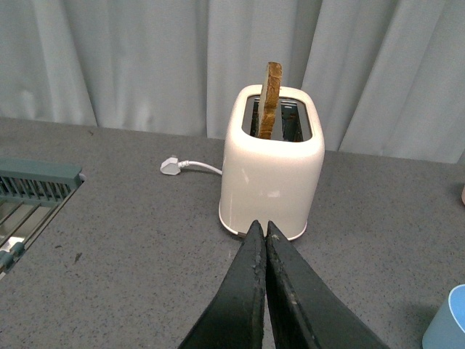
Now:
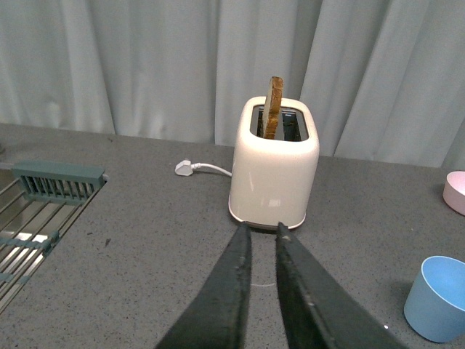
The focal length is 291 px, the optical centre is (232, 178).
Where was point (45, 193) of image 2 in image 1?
[17, 193]
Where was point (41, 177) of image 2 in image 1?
[10, 177]
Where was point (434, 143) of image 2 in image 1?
[452, 137]
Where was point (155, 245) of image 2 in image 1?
[133, 260]
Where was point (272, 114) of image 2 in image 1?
[268, 109]
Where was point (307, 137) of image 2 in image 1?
[310, 136]
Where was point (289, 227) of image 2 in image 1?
[287, 236]
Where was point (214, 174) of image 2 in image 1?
[205, 172]
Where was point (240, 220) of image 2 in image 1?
[232, 231]
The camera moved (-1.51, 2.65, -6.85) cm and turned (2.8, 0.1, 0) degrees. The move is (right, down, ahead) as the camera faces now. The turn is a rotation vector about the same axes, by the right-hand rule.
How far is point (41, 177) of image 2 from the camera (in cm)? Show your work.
Same point in image 1: (10, 177)
Lens distortion: small
Without the rotation = (10, 177) rotated by (-2.8, -0.1, 0) degrees = (9, 191)
Shift in x = 9 - 41 = -32 px
Pixels from centre = 9 - 232 = -223 px
Depth = (focal length · move right - pixels from centre · move ahead) / shift = (291 · (-1.51) - (-223) · (-6.85)) / (-32) = (-439.41 - 1527.55) / (-32) = -1966.96 / (-32) = 61.5 cm
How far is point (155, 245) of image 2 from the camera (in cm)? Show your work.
Same point in image 1: (133, 260)
Lens distortion: small
Without the rotation = (133, 260) rotated by (-2.8, -0.1, 0) degrees = (131, 276)
Shift in y = 276 - 245 = 31 px
Pixels from centre = 276 - 178 = 98 px
Depth = (focal length · move down - pixels from centre · move ahead) / shift = (291 · 2.65 - 98 · (-6.85)) / 31 = (771.15 - (-671.3)) / 31 = 1442.45 / 31 = 46.5 cm
